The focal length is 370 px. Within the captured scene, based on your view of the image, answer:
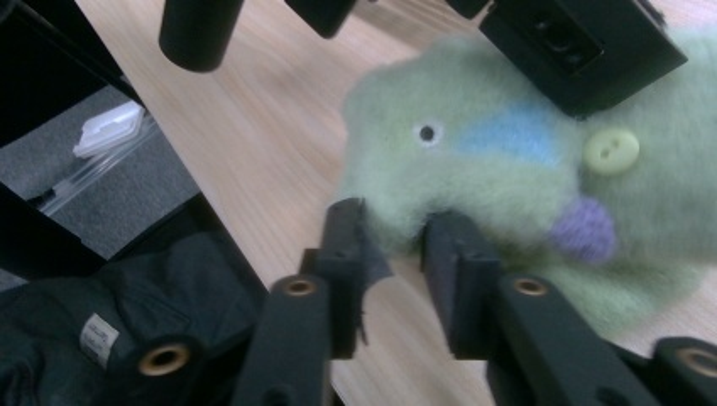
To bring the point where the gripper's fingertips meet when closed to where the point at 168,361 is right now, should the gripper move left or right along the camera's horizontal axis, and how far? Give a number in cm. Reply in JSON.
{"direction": "left", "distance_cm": 3.9}

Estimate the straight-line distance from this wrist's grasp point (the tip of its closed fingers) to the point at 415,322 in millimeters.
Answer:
44

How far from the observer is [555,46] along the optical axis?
0.227 feet

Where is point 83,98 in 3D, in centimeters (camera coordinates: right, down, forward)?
(-92.3, -35.0, 122.8)

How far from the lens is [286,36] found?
22.6cm

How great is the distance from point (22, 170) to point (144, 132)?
492 millimetres

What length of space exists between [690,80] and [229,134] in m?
0.189

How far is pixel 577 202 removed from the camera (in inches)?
4.16

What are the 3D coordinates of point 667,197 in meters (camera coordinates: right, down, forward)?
(0.083, -0.002, 0.098)

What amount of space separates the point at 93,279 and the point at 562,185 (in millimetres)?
333

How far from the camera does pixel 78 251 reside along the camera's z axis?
1.188ft

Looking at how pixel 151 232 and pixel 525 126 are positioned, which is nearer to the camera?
pixel 525 126

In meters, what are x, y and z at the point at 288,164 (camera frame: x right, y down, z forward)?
(-0.034, -0.018, 0.180)

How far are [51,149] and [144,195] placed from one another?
0.523m

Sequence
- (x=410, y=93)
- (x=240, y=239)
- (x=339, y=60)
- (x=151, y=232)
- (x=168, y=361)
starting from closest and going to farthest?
1. (x=168, y=361)
2. (x=410, y=93)
3. (x=240, y=239)
4. (x=339, y=60)
5. (x=151, y=232)

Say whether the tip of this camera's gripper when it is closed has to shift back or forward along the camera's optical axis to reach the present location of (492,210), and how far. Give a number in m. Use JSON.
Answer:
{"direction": "back", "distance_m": 0.022}

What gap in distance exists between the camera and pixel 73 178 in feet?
3.918

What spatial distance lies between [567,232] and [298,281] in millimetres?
81

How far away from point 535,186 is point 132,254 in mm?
414

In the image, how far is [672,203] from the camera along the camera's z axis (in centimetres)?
9.8

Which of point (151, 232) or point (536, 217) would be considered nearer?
point (536, 217)

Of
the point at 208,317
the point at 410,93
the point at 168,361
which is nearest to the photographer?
the point at 168,361

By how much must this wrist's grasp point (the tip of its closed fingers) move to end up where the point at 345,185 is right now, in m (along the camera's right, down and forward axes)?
(-0.013, -0.012, 0.002)

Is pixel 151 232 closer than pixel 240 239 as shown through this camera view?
No

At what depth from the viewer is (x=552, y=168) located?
10.6 centimetres

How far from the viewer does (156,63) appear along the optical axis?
0.813 feet

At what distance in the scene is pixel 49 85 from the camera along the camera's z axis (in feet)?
3.658
